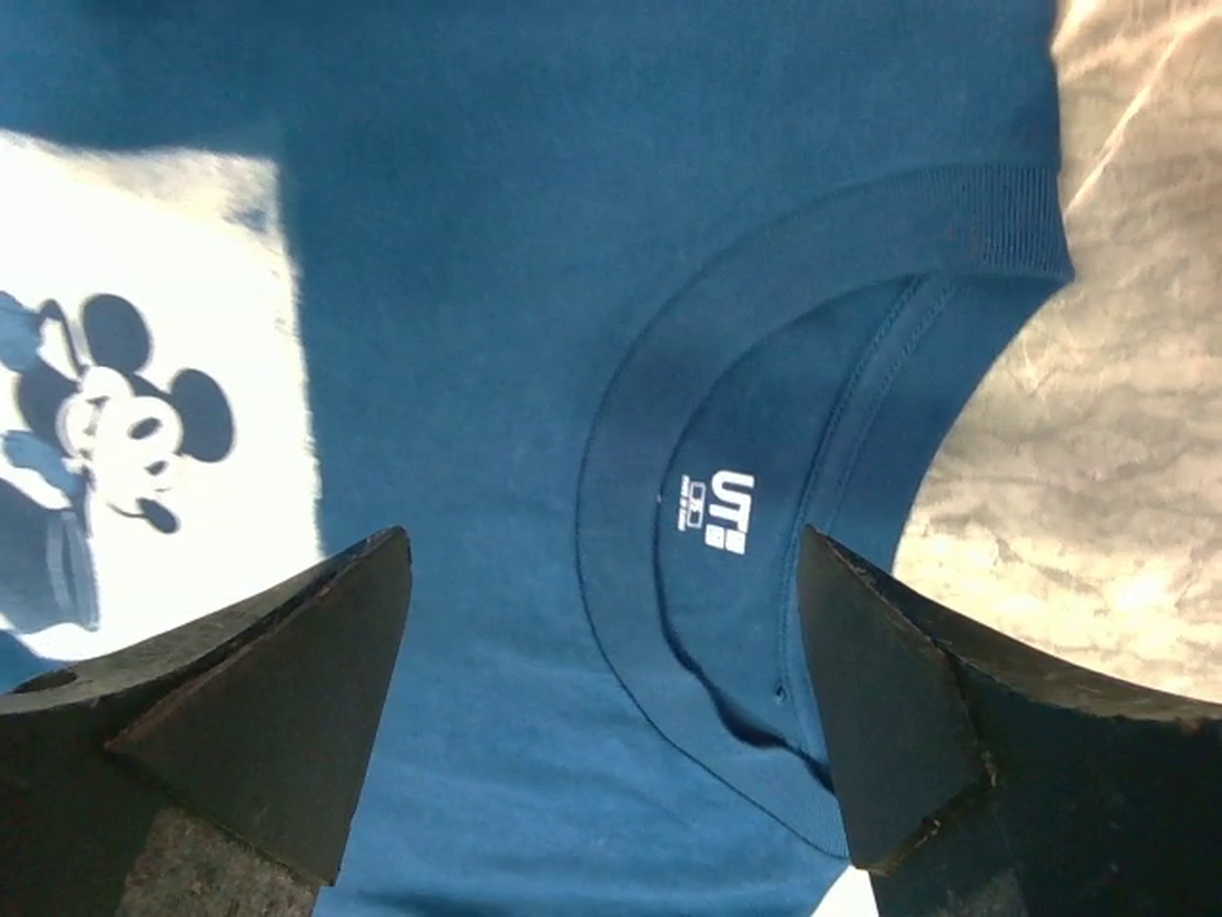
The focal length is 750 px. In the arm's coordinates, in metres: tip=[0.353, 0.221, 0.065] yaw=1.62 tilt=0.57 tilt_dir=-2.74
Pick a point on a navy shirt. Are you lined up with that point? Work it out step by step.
Navy shirt: at (655, 281)
Where the gripper would land: (651, 462)
Error right in the picture ~ 0.001 m
Error up in the picture ~ 0.046 m
Picture right, in the arm's axes = (cos(yaw), sin(yaw)) = (cos(1.62), sin(1.62)) = (-0.049, 0.999)
Picture up, in the arm's axes = (-sin(yaw), cos(yaw)) = (-0.999, -0.049)
Move = error right * picture right + error up * picture up = 0.001 * (-0.049, 0.999) + 0.046 * (-0.999, -0.049) = (-0.046, -0.001) m
New position = tip + move = (0.353, 0.221) + (-0.046, -0.001) = (0.307, 0.220) m
Length of the move = sqrt((-0.046)**2 + (-0.001)**2) = 0.046 m
Lined up (within 0.02 m)? 0.046 >= 0.02, so no
